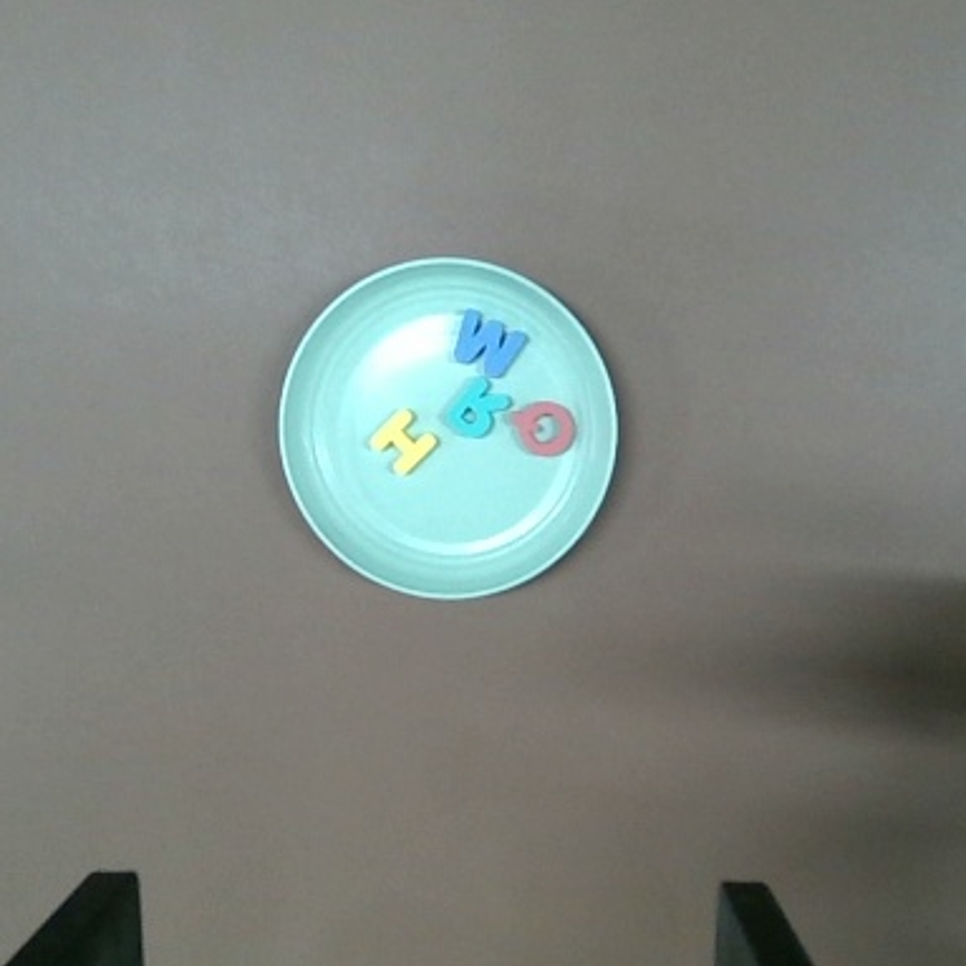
**Does the mint green plate at x=498, y=493 measure less than 100 millimeters from side to side?**
Nope.

**Quick one: depth of the mint green plate at x=498, y=493?**
Approximately 599 millimeters.

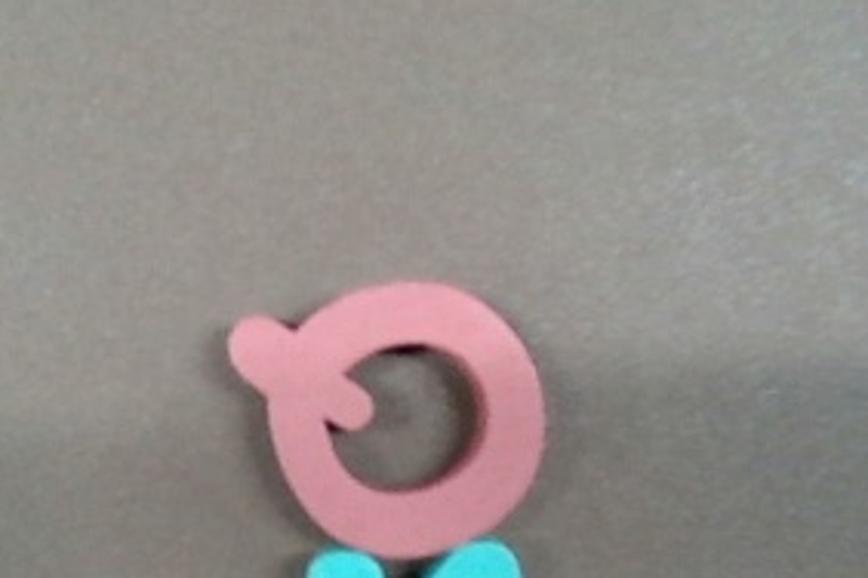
**Does the pink round letter at x=297, y=367 measure less than 16 millimeters from side to side?**
Nope.

**Quick one: depth of the pink round letter at x=297, y=367?**
Approximately 139 millimeters.

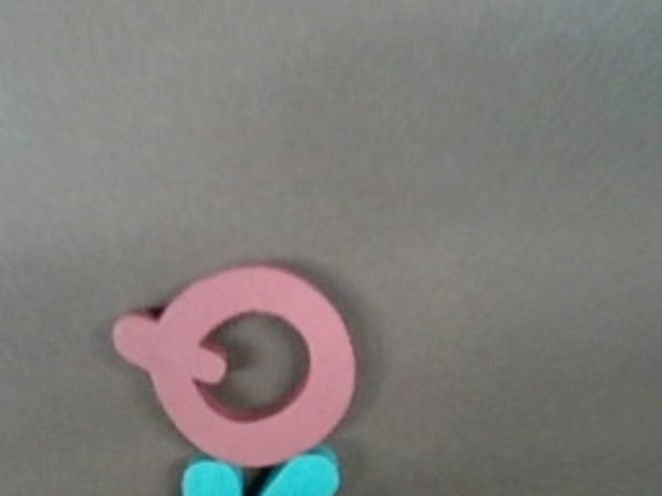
**Quick one: depth of the pink round letter at x=166, y=342?**
Approximately 158 millimeters.

